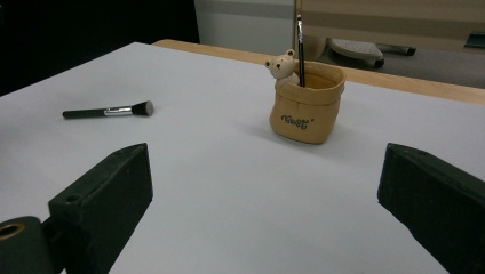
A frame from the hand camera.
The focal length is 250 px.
Taking depth into account, the tan cup near column 305, row 109 and the thin brush near column 142, row 110 are 9.6 inches apart.
The estimated depth of the tan cup near column 305, row 109 from the camera is 10.7 inches.
The breadth of the tan cup near column 305, row 109 is about 2.8 inches.
